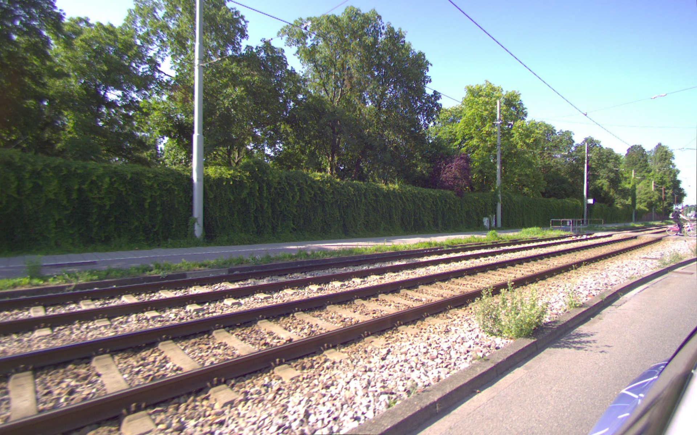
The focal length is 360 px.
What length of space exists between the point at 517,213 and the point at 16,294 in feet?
113

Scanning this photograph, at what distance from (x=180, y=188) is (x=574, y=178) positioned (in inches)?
2105

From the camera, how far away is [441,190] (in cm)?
2509

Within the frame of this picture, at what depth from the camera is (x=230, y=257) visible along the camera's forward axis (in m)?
9.69

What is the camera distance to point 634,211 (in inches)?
2780

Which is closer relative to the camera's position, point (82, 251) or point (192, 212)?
point (82, 251)

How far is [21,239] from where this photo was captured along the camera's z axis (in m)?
10.3

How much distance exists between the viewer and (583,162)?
159ft

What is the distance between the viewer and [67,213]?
10.9 m

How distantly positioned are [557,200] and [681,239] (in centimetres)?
1973

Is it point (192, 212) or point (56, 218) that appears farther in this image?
point (192, 212)

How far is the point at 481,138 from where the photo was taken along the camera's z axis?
36.9m

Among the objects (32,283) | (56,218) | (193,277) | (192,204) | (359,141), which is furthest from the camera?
(359,141)

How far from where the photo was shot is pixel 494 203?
1177 inches

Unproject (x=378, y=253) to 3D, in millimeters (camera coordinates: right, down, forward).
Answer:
(1211, 1364, 12629)

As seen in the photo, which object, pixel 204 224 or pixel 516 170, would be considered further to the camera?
pixel 516 170

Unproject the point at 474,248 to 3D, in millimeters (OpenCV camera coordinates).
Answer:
(5674, 1451, 15648)

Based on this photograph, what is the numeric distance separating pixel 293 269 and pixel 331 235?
8.12 metres

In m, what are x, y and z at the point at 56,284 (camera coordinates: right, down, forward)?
(-5.43, 1.29, 6.81)

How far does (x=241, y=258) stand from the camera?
32.5 ft

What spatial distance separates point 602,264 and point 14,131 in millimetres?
25961

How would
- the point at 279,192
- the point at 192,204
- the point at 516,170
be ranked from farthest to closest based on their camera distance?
the point at 516,170
the point at 279,192
the point at 192,204

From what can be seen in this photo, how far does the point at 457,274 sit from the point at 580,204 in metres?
45.4
